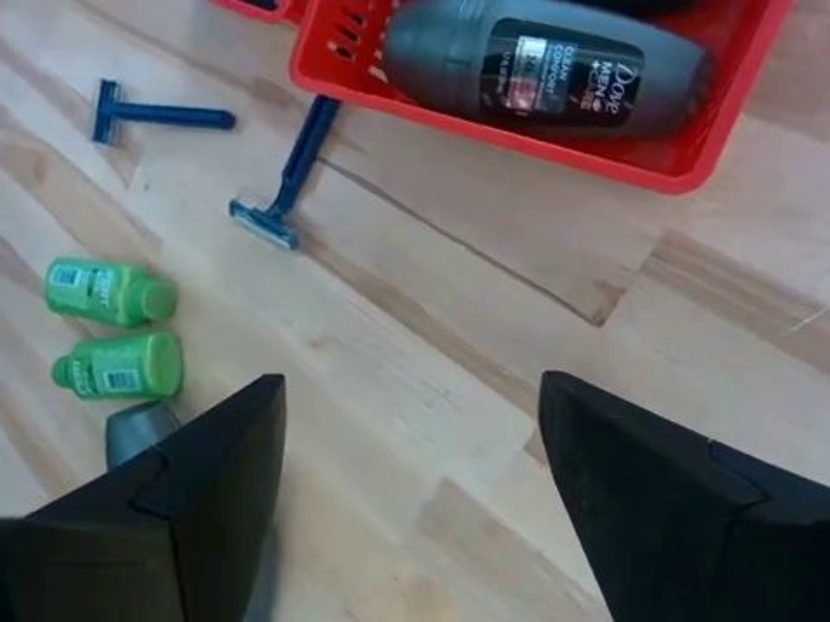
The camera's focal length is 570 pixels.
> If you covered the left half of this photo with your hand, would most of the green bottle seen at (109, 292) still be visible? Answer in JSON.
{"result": "no"}
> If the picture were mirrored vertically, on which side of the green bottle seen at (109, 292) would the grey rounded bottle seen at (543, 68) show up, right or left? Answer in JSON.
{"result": "right"}
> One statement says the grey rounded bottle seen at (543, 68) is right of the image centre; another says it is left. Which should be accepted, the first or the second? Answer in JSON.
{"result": "the first"}
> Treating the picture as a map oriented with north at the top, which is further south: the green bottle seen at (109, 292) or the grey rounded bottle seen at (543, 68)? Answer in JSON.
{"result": "the green bottle"}
